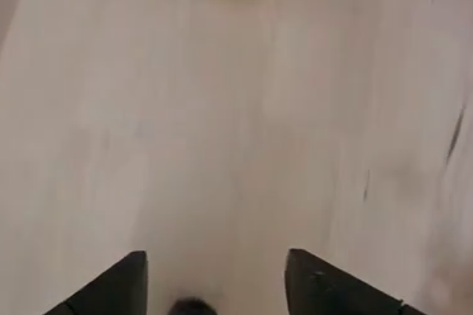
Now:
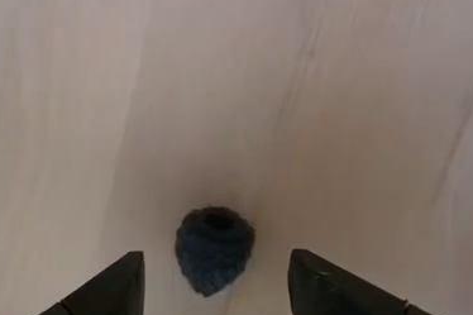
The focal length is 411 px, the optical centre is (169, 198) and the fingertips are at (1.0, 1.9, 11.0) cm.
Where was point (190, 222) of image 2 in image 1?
[177, 307]
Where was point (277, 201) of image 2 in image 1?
[231, 295]
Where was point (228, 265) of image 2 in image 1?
out of view
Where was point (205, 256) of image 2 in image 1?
out of view
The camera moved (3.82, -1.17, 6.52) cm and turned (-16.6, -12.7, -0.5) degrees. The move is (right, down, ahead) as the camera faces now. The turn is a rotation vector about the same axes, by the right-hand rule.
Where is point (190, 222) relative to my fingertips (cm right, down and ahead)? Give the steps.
In image 1: (177, 307)
Lens distortion: small
Corrected for the turn = (177, 307) rotated by (16.6, 12.7, 0.5) degrees = (268, 187)
Disparity in x = 268 − 190 = 78 px
Pixels from centre = 268 − 169 = 99 px
Depth = (focal length × move right − pixels from centre × move ahead) / disparity = (411 × 3.82 − 99 × 6.52) / 78 = (1570.02 − 645.48) / 78 = 924.54 / 78 = 11.9 cm
Right of the camera = (x − centre x) × depth / focal length = (190 − 169) × 11.9 / 411 = 0.6 cm
Down from the camera = (y − centre y) × depth / focal length = (222 − 198) × 11.9 / 411 = 0.7 cm
Offset = (right, down, depth) − fingertips = (0.6, 0.7, 11.9) − (1.0, 1.9, 11.0) = (-0.4, -1.2, 0.9) cm
Would the fingertips close on that exact spot? maybe
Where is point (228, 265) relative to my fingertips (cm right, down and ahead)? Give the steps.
In image 1: out of view, so can't triangulate
Depth ≈ 11.6 cm
Right of the camera = (x − centre x) × depth / focal length = (228 − 169) × 11.6 / 411 = 1.7 cm
Down from the camera = (y − centre y) × depth / focal length = (265 − 198) × 11.6 / 411 = 1.9 cm
Offset = (right, down, depth) − fingertips = (1.7, 1.9, 11.6) − (1.0, 1.9, 11.0) = (0.7, 0.0, 0.6) cm
Would the fingertips close on that exact spot? maybe
